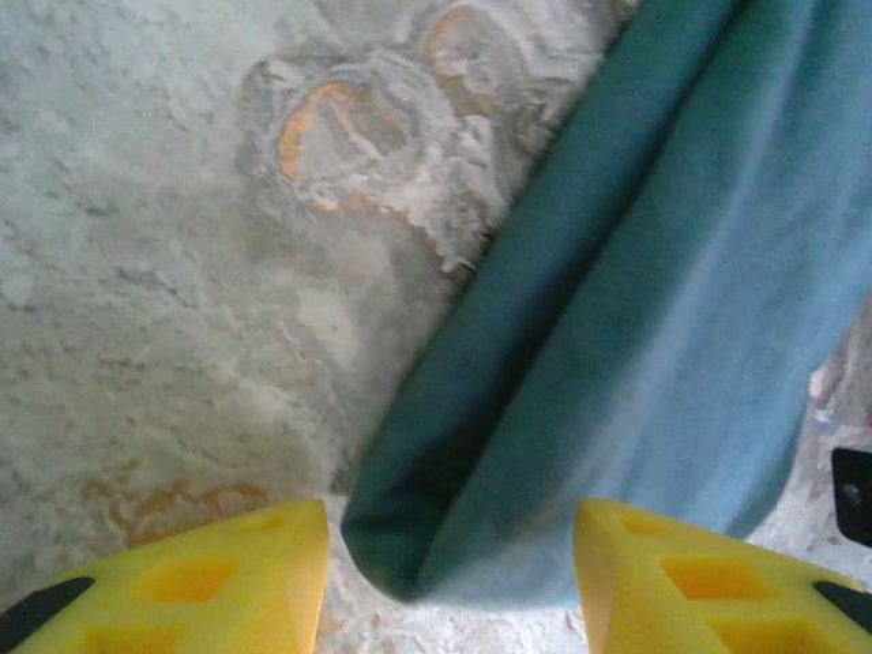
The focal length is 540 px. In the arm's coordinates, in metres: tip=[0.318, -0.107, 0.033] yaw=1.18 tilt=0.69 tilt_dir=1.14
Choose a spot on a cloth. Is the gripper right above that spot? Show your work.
Cloth: at (636, 337)
Spot straight below the gripper: (400, 481)
Error right in the image ≈ 0.044 m
Error up in the image ≈ 0.026 m
Image right, in the arm's axes = (cos(yaw), sin(yaw)) = (cos(1.18), sin(1.18)) = (0.381, 0.925)
Image up, in the arm's axes = (-sin(yaw), cos(yaw)) = (-0.925, 0.381)
Move = error right × image right + error up × image up = 0.044 × (0.381, 0.925) + 0.026 × (-0.925, 0.381) = (-0.007, 0.051) m
Goal = tip + move = (0.318, -0.107) + (-0.007, 0.051) = (0.311, -0.056) m
Length of the move = √((-0.007)² + 0.051²) = 0.051 m
Lined up (within 0.02 m)? 0.051 ≥ 0.02, so no
